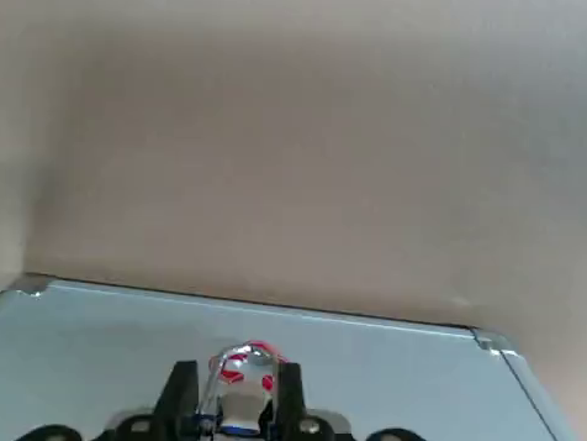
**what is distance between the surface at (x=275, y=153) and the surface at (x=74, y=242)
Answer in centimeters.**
roughly 11 centimeters

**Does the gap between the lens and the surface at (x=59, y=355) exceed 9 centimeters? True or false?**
true

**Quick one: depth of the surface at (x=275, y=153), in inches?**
roughly 8 inches

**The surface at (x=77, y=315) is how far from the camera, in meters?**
roughly 0.20 meters

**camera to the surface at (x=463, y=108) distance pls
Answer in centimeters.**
roughly 20 centimeters

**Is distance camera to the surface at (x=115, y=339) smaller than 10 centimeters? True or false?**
false

